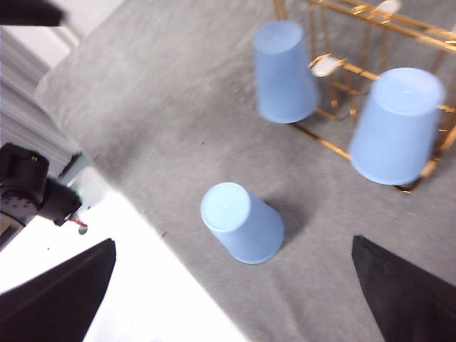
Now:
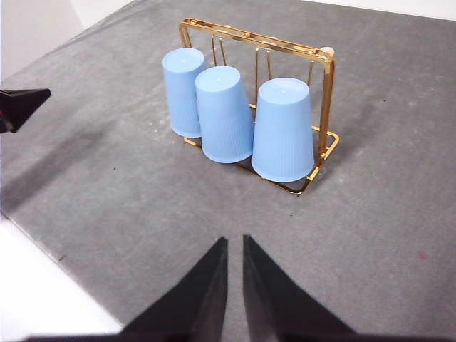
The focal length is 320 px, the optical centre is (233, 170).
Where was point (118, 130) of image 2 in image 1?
[204, 97]
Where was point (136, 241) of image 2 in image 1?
hidden
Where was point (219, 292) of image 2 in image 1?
on the gripper
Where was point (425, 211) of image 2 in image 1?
out of view
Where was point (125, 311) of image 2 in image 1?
[223, 296]
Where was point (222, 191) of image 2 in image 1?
[316, 179]
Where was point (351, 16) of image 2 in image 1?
out of view
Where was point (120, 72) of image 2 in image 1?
[201, 21]
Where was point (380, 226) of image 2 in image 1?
out of view
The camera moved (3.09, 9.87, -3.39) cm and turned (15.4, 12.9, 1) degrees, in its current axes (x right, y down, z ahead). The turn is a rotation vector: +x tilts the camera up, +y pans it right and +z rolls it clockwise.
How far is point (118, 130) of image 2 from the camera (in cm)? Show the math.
Same point in image 1: (204, 97)
Lens distortion: small
Corrected for the turn = (204, 97) rotated by (-15.4, -12.9, -1) degrees = (129, 184)
Shift in y = 184 − 130 = 54 px
Pixels from centre = 184 − 170 = 14 px
Depth = (focal length × move down − pixels from centre × move ahead) / shift = (320 × 9.87 − 14 × (-3.39)) / 54 = (3158.4 − (-47.46)) / 54 = 3205.86 / 54 = 59.4 cm
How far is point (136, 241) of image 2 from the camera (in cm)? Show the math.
Same point in image 1: hidden, so can't triangulate
Estimated depth ≈ 43.2 cm
